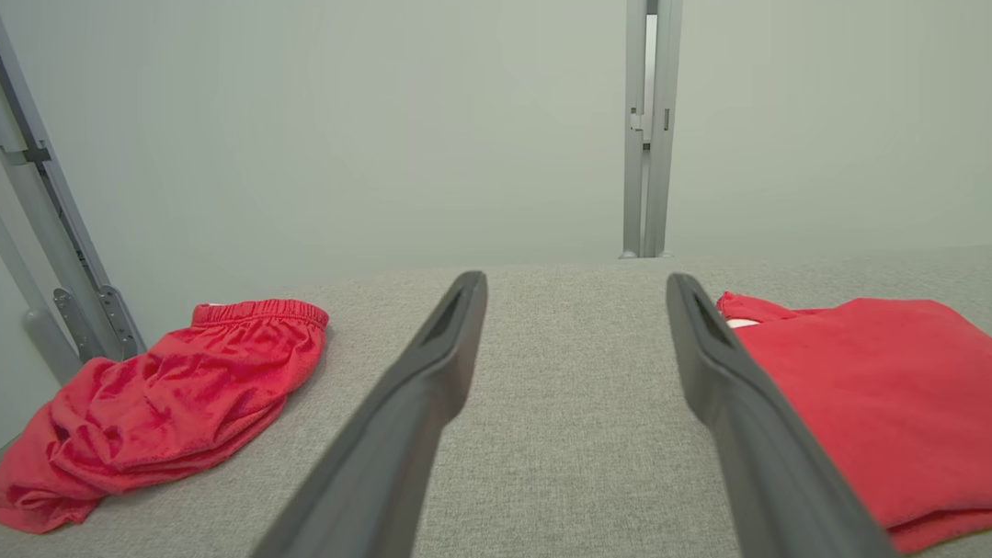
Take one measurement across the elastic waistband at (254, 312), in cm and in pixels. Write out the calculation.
Real size ≈ 10.4 cm
Endpoints: (194, 311), (327, 315)
Apparent size = sqrt((327 - 194)^2 + (315 - 311)^2) = 133 px
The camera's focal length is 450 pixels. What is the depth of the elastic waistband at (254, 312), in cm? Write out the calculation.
Distance from the camera = focal length * real size / apparent size = 450 * 10.4 / 133 = 35.2 cm
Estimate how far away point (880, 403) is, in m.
0.243
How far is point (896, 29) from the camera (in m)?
0.705
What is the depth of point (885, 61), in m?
0.724
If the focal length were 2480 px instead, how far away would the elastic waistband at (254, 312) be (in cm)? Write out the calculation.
Distance from the camera = focal length * real size / apparent size = 2480 * 10.4 / 133 = 193.9 cm
